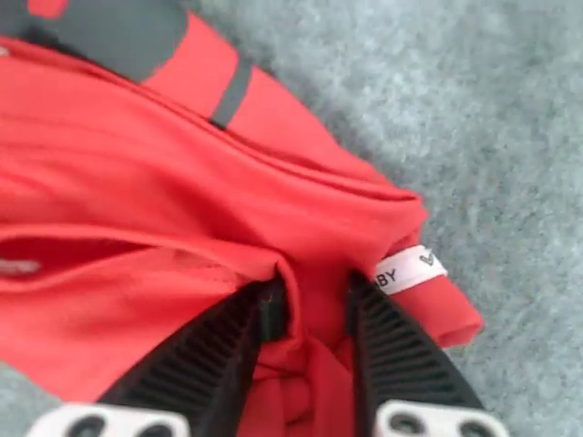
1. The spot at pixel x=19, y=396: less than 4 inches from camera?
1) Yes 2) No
2
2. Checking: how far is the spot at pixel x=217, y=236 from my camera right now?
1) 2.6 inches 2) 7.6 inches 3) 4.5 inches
3
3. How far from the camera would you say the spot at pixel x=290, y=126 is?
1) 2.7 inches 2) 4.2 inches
2
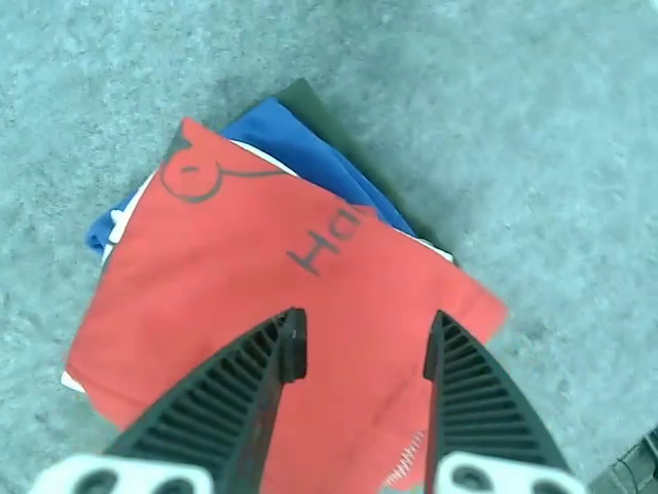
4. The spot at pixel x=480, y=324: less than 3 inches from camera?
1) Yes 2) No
2
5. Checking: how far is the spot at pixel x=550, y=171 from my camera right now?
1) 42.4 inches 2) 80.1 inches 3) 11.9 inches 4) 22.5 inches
3
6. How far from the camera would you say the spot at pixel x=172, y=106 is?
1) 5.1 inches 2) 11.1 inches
2
